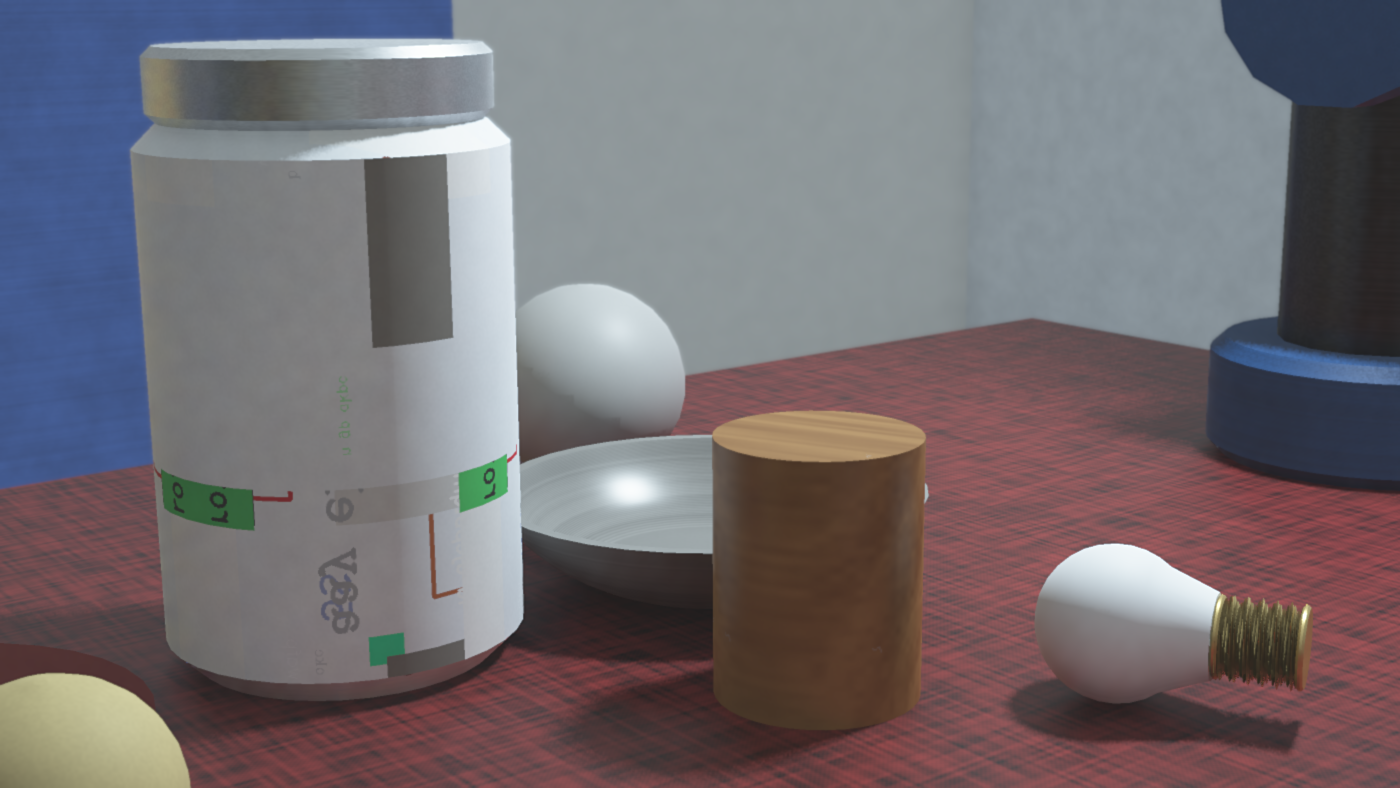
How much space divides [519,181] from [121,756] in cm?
366.8

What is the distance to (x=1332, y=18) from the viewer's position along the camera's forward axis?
0.496m

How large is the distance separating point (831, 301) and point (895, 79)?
21.85 inches

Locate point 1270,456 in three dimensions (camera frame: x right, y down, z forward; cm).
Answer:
(16.3, 1.8, 52.2)

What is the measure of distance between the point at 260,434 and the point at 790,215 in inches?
156.64

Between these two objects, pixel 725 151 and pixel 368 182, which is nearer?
pixel 368 182

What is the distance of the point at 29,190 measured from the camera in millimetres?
1952

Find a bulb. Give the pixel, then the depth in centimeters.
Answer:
(1159, 629), 34.4 centimeters

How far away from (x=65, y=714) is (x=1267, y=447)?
1.199 ft

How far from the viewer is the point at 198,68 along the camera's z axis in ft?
1.109

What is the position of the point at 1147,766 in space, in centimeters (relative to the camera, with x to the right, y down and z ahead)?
(8.1, 6.7, 33.1)

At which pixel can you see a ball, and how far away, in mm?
[593, 370], 492 mm

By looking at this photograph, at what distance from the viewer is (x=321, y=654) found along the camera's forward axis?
14.00 inches

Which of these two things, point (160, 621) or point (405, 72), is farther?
point (160, 621)

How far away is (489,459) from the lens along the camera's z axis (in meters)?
0.368

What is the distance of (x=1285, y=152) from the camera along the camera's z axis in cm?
376.3

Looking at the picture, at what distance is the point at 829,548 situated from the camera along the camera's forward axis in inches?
13.39

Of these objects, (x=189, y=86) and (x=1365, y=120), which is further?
(x=1365, y=120)

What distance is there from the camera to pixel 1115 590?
13.64 inches
